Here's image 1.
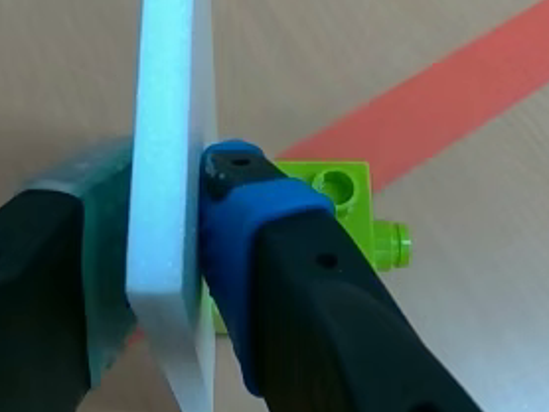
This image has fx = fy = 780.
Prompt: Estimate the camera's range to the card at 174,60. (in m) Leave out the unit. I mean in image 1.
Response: 0.089

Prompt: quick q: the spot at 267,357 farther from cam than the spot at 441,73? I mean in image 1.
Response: no

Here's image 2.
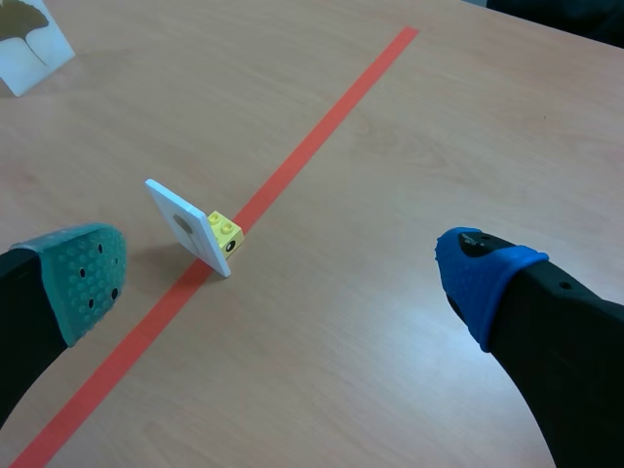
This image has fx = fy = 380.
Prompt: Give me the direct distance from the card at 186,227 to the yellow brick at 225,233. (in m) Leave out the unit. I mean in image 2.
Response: 0.040

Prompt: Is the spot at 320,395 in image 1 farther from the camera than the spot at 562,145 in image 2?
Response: no

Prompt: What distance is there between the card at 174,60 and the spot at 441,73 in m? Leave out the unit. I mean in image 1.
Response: 0.126

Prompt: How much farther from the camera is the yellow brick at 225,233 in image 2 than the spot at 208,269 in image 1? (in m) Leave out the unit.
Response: 0.217

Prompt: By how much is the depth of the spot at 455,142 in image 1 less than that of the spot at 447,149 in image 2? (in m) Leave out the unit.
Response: 0.198

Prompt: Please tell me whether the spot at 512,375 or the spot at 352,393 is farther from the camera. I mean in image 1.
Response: spot at 512,375

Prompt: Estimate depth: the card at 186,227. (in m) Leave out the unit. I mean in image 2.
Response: 0.292

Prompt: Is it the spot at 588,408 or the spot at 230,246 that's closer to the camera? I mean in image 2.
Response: spot at 588,408

